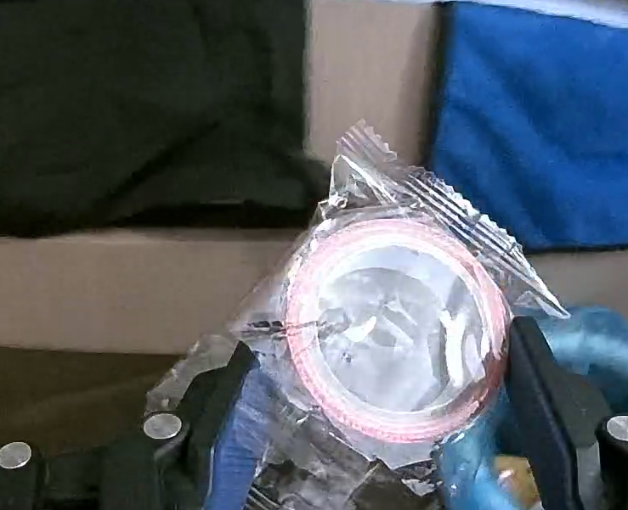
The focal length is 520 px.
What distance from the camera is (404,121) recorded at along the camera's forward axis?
11.79 inches

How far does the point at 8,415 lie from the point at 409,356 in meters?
0.331

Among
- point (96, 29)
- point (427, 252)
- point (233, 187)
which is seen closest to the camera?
point (427, 252)

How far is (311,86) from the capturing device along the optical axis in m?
0.282

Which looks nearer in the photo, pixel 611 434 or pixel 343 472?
pixel 611 434

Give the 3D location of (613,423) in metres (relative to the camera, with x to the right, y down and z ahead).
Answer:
(0.048, 0.030, 0.074)

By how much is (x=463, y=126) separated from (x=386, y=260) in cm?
20.7

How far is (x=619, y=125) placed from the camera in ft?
0.979

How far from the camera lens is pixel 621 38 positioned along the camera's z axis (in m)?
0.268

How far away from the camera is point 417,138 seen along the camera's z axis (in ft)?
1.004

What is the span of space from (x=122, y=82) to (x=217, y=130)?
60 mm

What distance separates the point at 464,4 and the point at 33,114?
0.254 meters

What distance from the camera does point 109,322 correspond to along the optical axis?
0.368 metres

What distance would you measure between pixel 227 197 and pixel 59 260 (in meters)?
0.136

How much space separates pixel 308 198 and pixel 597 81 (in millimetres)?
196

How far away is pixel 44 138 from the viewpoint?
273 millimetres

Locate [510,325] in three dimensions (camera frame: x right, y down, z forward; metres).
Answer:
(0.044, 0.017, 0.113)

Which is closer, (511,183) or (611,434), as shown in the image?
(611,434)

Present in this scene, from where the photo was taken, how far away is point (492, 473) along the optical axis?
0.300 metres

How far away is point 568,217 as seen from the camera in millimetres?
341

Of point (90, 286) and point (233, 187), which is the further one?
point (90, 286)

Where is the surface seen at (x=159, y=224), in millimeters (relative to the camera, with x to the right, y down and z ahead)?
(-102, -18, 335)

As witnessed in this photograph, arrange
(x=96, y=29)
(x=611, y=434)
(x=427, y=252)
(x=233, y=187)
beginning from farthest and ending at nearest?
(x=233, y=187)
(x=96, y=29)
(x=427, y=252)
(x=611, y=434)
